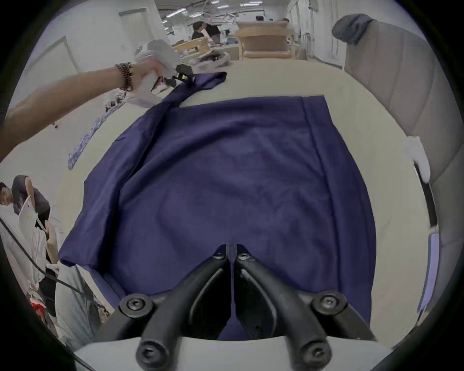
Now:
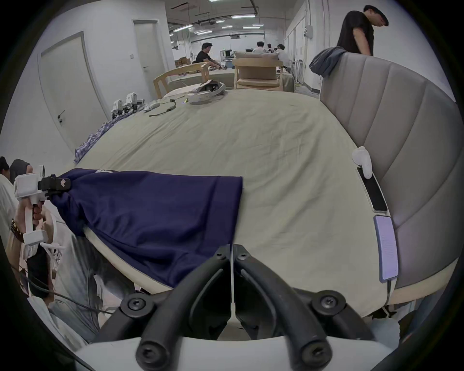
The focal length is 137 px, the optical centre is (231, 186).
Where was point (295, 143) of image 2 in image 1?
[345, 124]
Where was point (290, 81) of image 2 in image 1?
[302, 52]
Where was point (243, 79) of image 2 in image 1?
[250, 50]
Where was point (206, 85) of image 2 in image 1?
[207, 56]
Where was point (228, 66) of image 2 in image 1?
[230, 42]
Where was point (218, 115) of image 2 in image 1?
[225, 86]
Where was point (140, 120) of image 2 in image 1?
[131, 108]
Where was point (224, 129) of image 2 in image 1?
hidden
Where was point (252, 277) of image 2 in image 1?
on the gripper
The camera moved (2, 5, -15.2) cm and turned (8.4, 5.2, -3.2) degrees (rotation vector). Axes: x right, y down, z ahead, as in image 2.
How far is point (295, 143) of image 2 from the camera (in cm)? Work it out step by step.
Same point in image 1: (345, 124)
Lens distortion: too large to triangulate
Estimated depth ≈ 38.2 cm
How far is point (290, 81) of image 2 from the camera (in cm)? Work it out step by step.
Same point in image 1: (302, 52)
Lens distortion: too large to triangulate
Estimated depth ≈ 136.5 cm
